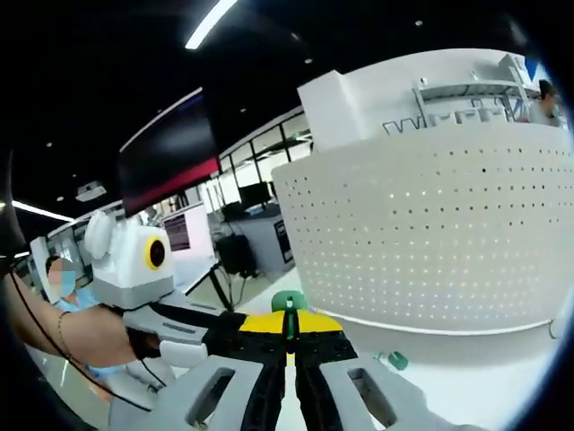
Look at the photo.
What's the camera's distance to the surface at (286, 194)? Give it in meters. 0.40 m.
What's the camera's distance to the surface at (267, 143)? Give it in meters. Roughly 4.27 m.
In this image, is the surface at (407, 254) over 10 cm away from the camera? yes
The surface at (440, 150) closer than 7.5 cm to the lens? no
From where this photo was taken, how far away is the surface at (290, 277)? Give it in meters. Estimated at 0.69 m.
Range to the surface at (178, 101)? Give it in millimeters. 511 mm.
